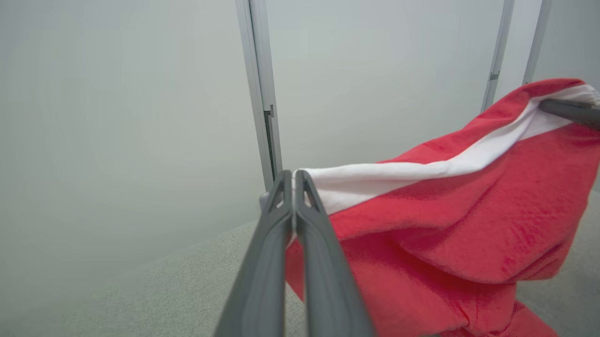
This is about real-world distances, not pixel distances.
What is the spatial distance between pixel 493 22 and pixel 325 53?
86.2cm

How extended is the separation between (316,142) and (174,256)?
1.635 ft

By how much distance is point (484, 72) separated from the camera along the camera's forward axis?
1028 mm

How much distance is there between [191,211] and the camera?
2.039 feet

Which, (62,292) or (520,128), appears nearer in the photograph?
(520,128)

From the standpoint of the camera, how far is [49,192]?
1.514 ft

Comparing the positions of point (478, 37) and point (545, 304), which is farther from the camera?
point (478, 37)

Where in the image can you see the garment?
(445, 225)

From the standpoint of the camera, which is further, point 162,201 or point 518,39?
point 518,39

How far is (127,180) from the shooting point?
1.726 feet

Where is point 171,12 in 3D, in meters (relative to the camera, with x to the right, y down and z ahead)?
(-0.262, -0.308, 0.460)

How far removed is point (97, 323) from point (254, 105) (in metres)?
0.503

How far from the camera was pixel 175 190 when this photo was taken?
0.583 meters

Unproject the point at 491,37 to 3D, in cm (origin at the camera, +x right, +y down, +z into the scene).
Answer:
(83.5, -54.3, 96.3)

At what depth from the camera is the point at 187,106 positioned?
53.3 cm

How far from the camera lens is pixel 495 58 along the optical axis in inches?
40.19

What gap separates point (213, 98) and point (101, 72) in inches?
8.55

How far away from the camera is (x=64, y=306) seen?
28.2 centimetres
